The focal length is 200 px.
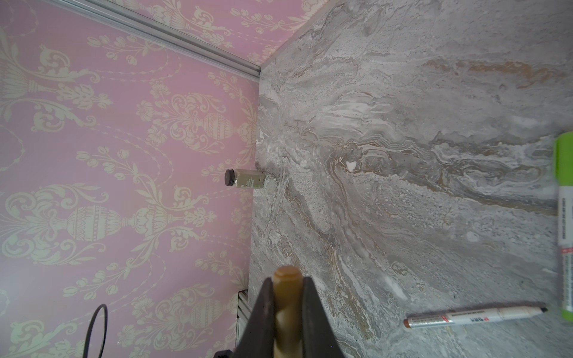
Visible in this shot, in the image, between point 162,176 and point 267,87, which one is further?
point 267,87

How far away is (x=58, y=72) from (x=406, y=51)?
2.313 ft

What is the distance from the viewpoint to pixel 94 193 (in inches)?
19.11

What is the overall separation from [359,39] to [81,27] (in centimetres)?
63.2

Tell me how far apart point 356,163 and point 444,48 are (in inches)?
6.94

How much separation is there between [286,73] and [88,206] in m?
0.576

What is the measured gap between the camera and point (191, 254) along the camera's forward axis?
610 millimetres

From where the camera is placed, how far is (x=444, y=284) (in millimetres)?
231

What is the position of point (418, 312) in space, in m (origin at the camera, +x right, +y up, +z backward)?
(0.163, -0.161, -0.251)

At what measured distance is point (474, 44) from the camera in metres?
0.224

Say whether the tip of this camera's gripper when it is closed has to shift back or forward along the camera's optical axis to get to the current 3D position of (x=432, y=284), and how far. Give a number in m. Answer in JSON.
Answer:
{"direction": "forward", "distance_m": 0.147}

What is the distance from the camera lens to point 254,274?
24.03 inches

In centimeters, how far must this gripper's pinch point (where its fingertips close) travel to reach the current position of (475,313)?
23.6

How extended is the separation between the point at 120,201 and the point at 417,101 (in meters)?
0.670

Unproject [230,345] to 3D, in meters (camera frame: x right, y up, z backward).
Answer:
(-0.197, -0.543, -0.681)

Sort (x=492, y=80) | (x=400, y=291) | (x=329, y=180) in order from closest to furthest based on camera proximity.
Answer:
(x=492, y=80), (x=400, y=291), (x=329, y=180)

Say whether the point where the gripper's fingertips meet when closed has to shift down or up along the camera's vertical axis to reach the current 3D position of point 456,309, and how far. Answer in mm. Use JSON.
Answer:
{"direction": "down", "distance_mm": 89}

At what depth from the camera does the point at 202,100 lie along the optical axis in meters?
0.633

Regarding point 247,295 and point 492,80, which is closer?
point 492,80

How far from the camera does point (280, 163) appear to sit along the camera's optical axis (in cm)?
53.0

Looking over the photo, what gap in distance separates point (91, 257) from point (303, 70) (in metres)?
0.661

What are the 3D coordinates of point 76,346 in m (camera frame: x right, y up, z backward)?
(-0.494, -0.374, -0.467)

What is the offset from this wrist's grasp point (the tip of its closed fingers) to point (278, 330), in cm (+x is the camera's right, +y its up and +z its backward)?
(-0.3, -0.6, 1.6)

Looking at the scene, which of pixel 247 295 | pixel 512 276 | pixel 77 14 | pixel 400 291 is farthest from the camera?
pixel 247 295

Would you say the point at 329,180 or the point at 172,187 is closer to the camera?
the point at 329,180

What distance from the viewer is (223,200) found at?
669 mm

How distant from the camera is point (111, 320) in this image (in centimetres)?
50.3
